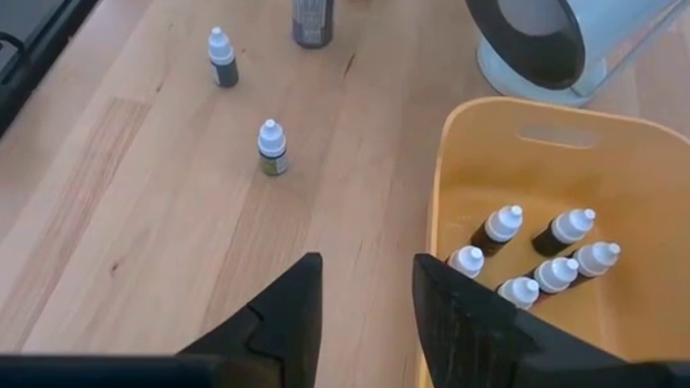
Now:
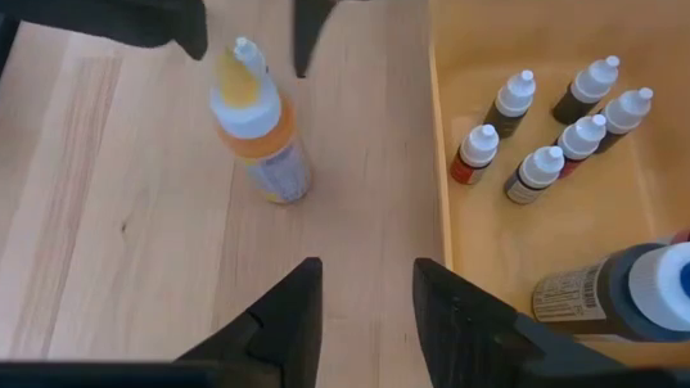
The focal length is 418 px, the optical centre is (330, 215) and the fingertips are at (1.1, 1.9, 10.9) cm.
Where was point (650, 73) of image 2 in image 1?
[620, 229]
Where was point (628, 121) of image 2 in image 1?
[597, 268]
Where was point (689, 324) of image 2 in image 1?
out of view
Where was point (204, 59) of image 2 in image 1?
[231, 125]
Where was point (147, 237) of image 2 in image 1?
[135, 281]
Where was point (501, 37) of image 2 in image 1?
[499, 168]
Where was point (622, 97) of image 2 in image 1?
[594, 245]
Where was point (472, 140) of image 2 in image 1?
[460, 257]
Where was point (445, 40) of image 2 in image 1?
[451, 160]
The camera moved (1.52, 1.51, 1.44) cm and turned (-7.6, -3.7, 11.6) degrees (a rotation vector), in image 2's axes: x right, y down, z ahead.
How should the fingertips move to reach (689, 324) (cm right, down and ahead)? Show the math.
Match in image 1: out of view, so can't triangulate
Estimated depth: about 12.3 cm
Right of the camera = (x - centre x) * depth / focal length = (689 - 330) * 12.3 / 418 = 10.6 cm
Down from the camera = (y - centre y) * depth / focal length = (324 - 215) * 12.3 / 418 = 3.2 cm
From the fingertips = (right, down, depth) - fingertips = (10.6, 3.2, 12.3) - (1.1, 1.9, 10.9) = (9.5, 1.3, 1.4) cm
Between the fingers? no
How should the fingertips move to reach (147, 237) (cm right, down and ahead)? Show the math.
Match in image 1: (135, 281)
Lens distortion: small
With the camera's turn undone = (135, 281) rotated by (7.6, 3.7, -11.6) degrees = (181, 258)
Parallax in x = 181 - 147 = 34 px
Pixels from centre = 181 - 330 = -149 px
Depth = (focal length * move right - pixels from centre * move ahead) / parallax = (418 * 1.52 - (-149) * 1.44) / 34 = (635.36 - (-214.56)) / 34 = 849.92 / 34 = 25.0 cm
Right of the camera = (x - centre x) * depth / focal length = (147 - 330) * 25.0 / 418 = -10.9 cm
Down from the camera = (y - centre y) * depth / focal length = (237 - 215) * 25.0 / 418 = 1.3 cm
From the fingertips = (right, down, depth) - fingertips = (-10.9, 1.3, 25.0) - (1.1, 1.9, 10.9) = (-12.0, -0.6, 14.1) cm
Between the fingers? no
